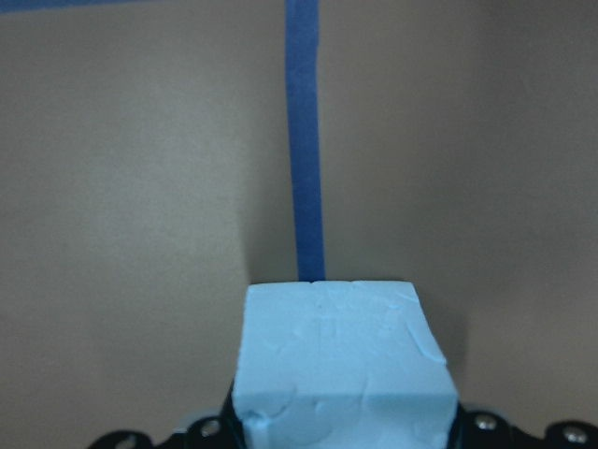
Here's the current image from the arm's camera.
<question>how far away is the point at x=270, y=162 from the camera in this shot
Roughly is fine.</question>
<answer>15 centimeters from the camera.</answer>
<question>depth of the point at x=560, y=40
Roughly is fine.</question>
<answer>Roughly 14 centimeters from the viewpoint.</answer>
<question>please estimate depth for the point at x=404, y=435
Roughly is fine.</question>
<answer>11 centimeters, roughly.</answer>
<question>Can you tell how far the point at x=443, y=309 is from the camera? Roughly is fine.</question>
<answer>Close to 17 centimeters.</answer>
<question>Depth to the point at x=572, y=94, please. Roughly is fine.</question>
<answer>Depth: 14 centimeters.</answer>
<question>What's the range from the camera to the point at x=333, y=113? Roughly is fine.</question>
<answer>I'd say 14 centimeters.</answer>
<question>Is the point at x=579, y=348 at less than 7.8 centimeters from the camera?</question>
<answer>no</answer>
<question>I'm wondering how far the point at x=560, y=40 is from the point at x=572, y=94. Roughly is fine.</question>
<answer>Estimated: 2 centimeters.</answer>
